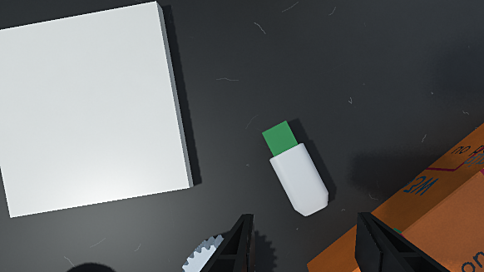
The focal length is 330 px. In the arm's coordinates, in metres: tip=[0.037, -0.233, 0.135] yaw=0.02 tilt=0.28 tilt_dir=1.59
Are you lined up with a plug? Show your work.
Plug: pixel (296, 170)
Where the gripper would land: (291, 201)
Offset right in the picture ~ 0.003 m
Offset up in the picture ~ 0.018 m
Picture right, in the arm's axes = (cos(yaw), sin(yaw)) = (cos(0.02), sin(0.02)) = (1.000, 0.020)
Picture up, in the arm's axes = (-sin(yaw), cos(yaw)) = (-0.020, 1.000)
Move = offset right * picture right + offset up * picture up = 0.003 * (1.000, 0.020) + 0.018 * (-0.020, 1.000) = (0.003, 0.018) m
Target = tip + move = (0.037, -0.233) + (0.003, 0.018) = (0.040, -0.215) m
Length of the move = sqrt(0.003**2 + 0.018**2) = 0.018 m
Lined up (within 0.02 m)? 0.018 < 0.02, so yes
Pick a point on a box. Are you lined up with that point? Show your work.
Box: pixel (452, 226)
Where the gripper would land: (291, 201)
Offset right in the picture ~ 0.070 m
Offset up in the picture ~ -0.007 m
Picture right, in the arm's axes = (cos(yaw), sin(yaw)) = (cos(0.02), sin(0.02)) = (1.000, 0.020)
Picture up, in the arm's axes = (-sin(yaw), cos(yaw)) = (-0.020, 1.000)
Move = offset right * picture right + offset up * picture up = 0.070 * (1.000, 0.020) + (-0.007) * (-0.020, 1.000) = (0.070, -0.006) m
Target = tip + move = (0.037, -0.233) + (0.070, -0.006) = (0.107, -0.239) m
Length of the move = sqrt(0.070**2 + (-0.006)**2) = 0.070 m
Lined up (within 0.02 m)? 0.070 >= 0.02, so no
